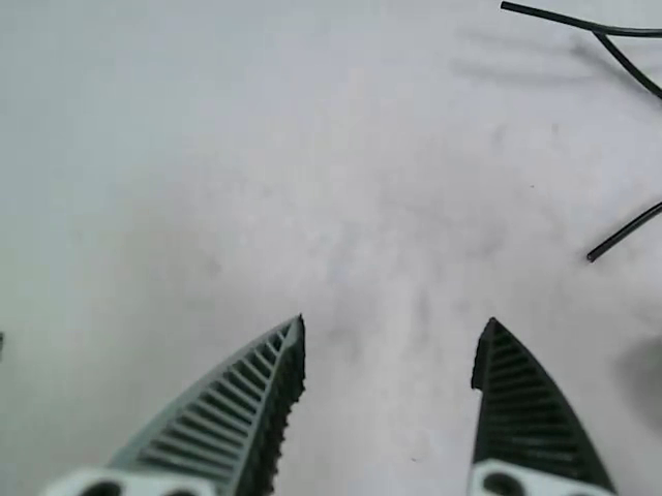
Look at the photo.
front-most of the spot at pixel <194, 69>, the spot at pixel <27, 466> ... the spot at pixel <27, 466>
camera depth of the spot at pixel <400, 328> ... 0.170 metres
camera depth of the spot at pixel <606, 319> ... 0.161 metres
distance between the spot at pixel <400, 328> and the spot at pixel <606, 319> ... 0.069 metres
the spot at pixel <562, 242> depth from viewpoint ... 0.171 metres
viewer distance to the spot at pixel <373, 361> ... 0.168 metres
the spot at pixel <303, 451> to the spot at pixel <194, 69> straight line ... 0.171 metres
